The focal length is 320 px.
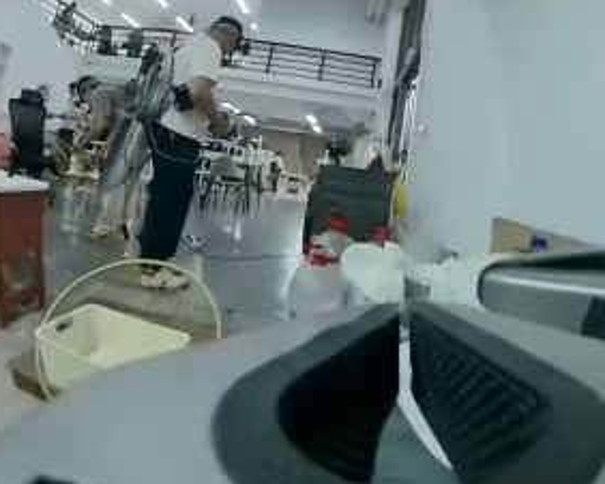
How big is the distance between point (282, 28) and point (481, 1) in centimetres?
625.7

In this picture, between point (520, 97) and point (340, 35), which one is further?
point (340, 35)

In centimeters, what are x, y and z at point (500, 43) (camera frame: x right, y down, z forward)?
(83.3, -83.4, 102.2)

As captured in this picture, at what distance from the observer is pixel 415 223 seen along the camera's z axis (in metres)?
2.444

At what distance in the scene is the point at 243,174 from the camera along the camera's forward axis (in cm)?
473.7

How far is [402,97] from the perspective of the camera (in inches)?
196.52

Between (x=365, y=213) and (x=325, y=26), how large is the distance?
6.078m

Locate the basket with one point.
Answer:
(110, 341)

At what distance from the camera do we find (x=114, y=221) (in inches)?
102.62

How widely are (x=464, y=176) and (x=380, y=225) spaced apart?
637 millimetres

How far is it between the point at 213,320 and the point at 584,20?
2101 millimetres

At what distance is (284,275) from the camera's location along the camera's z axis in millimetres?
2587

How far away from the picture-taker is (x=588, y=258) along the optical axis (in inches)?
5.80

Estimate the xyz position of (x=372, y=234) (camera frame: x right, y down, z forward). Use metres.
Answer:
(0.402, -0.036, 1.897)

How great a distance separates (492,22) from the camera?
108.8 cm

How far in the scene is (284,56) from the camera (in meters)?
6.427

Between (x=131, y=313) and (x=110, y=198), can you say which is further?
(x=110, y=198)

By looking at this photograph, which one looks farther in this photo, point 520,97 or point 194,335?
point 194,335
